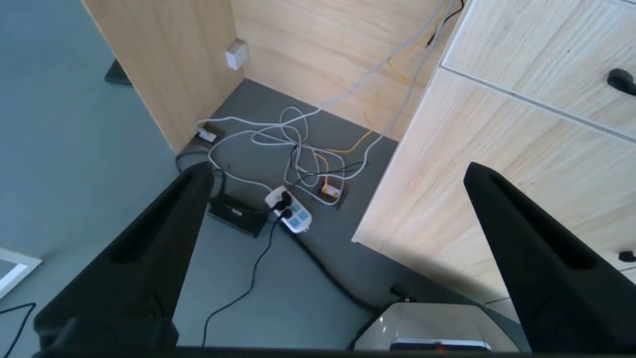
point [603, 244] range from camera (m) = 0.604
point [242, 245] range from camera (m) = 1.146
point [536, 150] range from camera (m) = 0.509
point [407, 87] range from camera (m) = 1.122
point [346, 285] range from camera (m) = 1.104
point [406, 46] range from camera (m) = 1.009
range to point [187, 27] (m) = 1.052
point-to-point distance point [536, 150]–point [603, 244] (m) = 0.267
